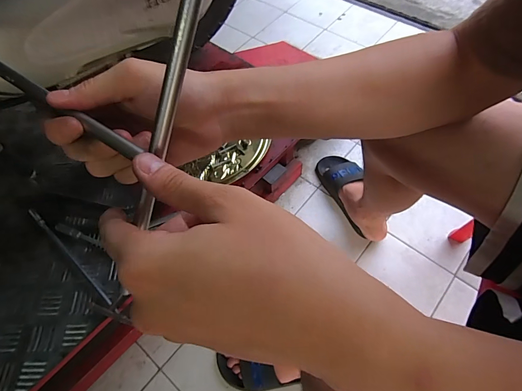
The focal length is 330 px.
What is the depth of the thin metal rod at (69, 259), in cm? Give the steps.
Endpoints: (29, 209), (110, 305)
True size ≈ 20.4 cm
Apparent size = √((110 − 29)² + (305 − 209)²) = 126 px
Depth = focal length × true size ÷ apparent size = 330 × 20.4 ÷ 126 = 53.4 cm
